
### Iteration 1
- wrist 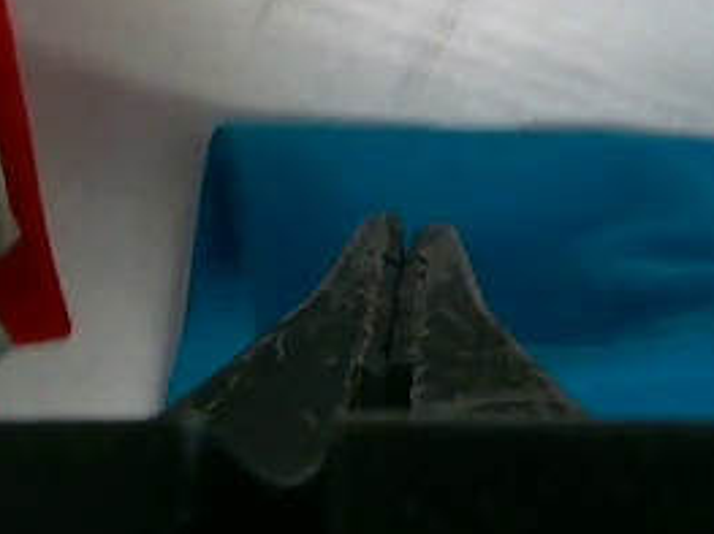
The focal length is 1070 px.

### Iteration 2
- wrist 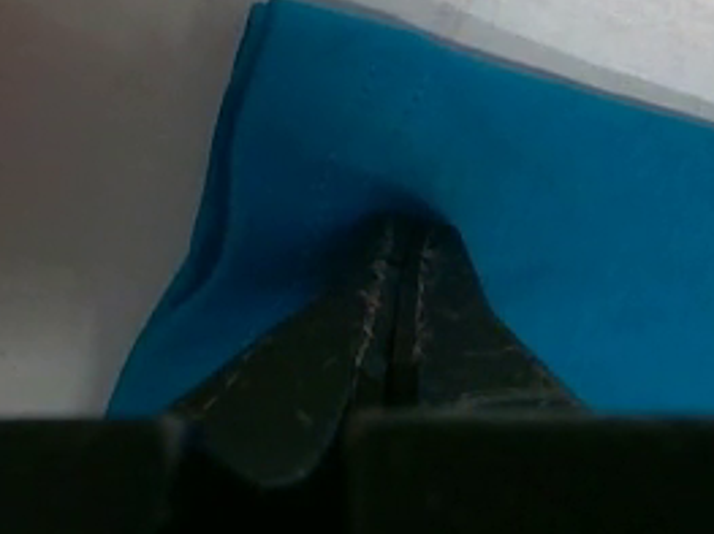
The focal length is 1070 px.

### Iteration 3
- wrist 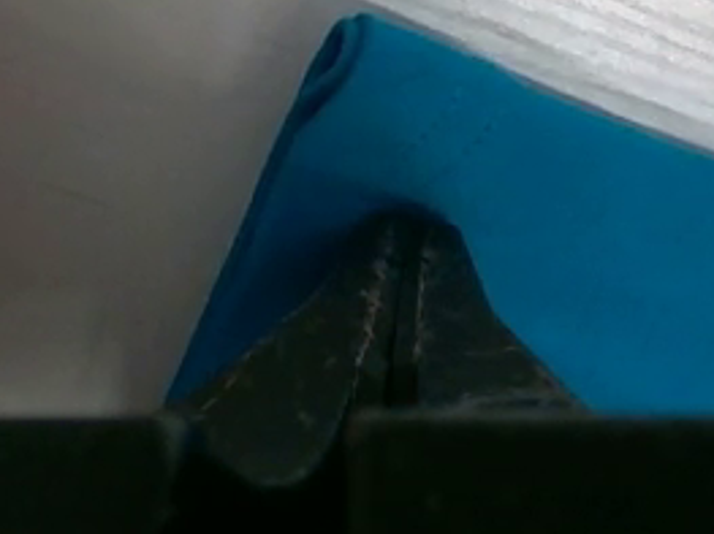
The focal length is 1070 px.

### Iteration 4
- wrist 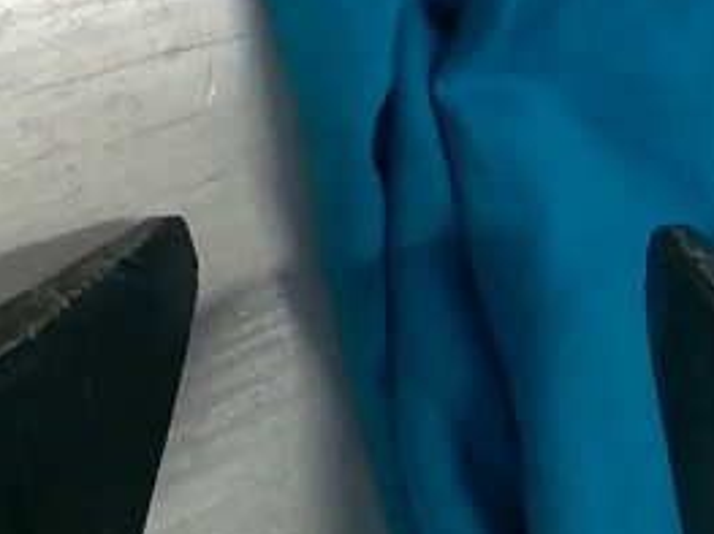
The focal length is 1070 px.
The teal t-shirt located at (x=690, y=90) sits 0.188 meters from the camera.
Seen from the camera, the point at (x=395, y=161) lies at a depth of 0.166 meters.
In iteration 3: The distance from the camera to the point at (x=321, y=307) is 0.111 meters.
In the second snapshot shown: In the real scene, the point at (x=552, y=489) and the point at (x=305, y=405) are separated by 0.054 meters, point to point.
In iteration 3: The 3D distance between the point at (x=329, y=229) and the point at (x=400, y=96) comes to 0.020 meters.
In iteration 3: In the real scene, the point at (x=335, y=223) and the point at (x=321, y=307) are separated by 0.035 meters, point to point.
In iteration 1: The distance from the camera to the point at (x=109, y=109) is 0.184 meters.
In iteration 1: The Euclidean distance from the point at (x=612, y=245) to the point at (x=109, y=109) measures 0.099 meters.
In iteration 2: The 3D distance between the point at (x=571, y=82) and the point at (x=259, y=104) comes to 0.043 meters.
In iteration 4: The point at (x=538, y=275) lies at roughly 0.168 meters from the camera.
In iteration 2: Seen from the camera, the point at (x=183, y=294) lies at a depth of 0.152 meters.
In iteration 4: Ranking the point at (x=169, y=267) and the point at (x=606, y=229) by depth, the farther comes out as the point at (x=606, y=229).
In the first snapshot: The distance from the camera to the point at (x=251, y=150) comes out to 0.190 meters.
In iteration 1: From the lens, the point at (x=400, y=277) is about 0.122 meters away.
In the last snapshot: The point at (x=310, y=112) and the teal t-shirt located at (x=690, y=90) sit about 0.074 meters from each other.
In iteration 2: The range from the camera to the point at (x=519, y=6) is 0.138 meters.
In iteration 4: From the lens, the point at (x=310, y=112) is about 0.161 meters away.
